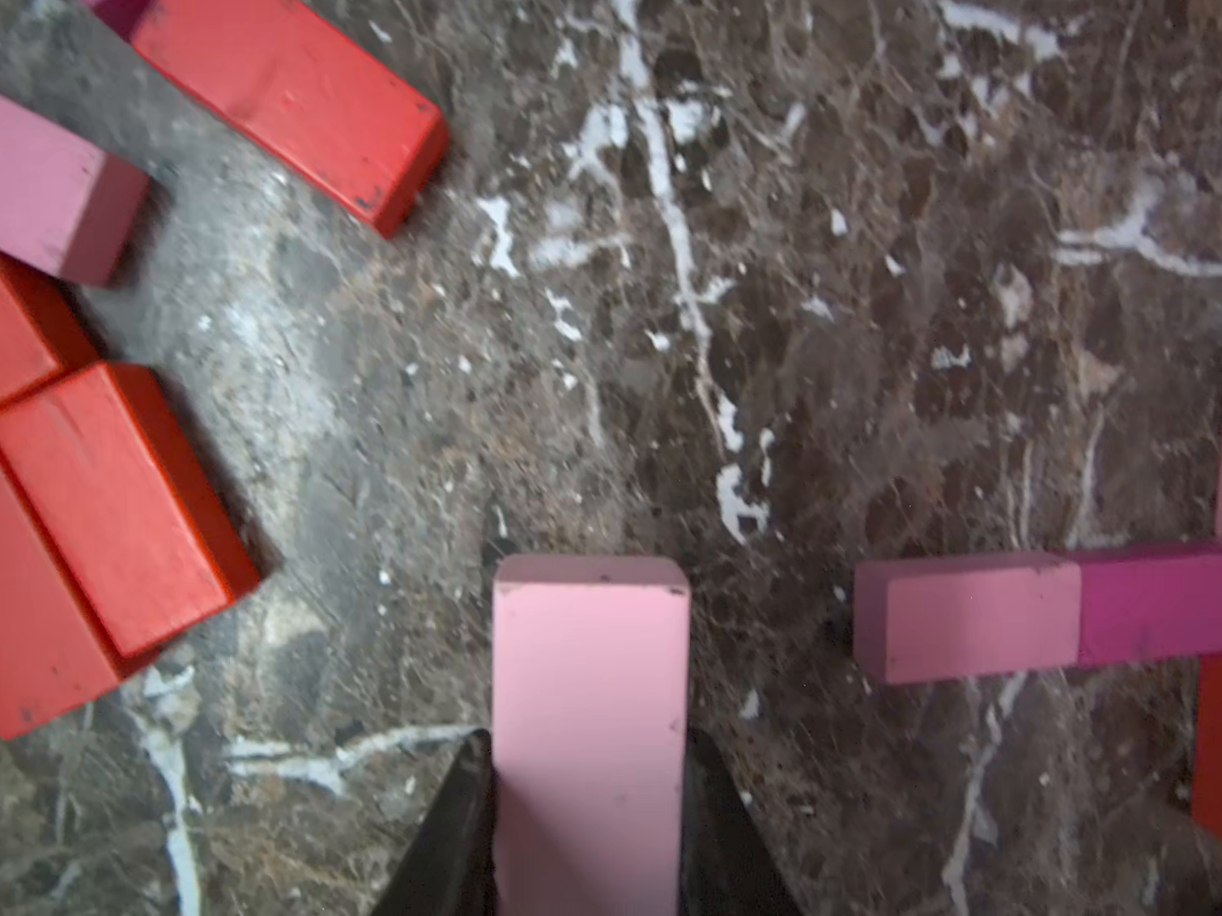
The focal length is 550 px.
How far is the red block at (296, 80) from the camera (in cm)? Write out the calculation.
True size ~ 3.0 cm
Opposite edges: (253, 139), (334, 29)
Apparent size = sqrt((334 - 253)**2 + (139 - 29)**2) = 137 px
Depth = focal length * true size / apparent size = 550 * 3.0 / 137 = 12.0 cm
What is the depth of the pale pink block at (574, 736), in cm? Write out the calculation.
True size ~ 2.9 cm
Opposite edges: (493, 735), (685, 739)
Apparent size = sqrt((685 - 493)**2 + (739 - 735)**2) = 192 px
Depth = focal length * true size / apparent size = 550 * 2.9 / 192 = 8.3 cm
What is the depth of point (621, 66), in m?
0.144
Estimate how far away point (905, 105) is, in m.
0.154
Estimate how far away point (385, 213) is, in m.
0.130
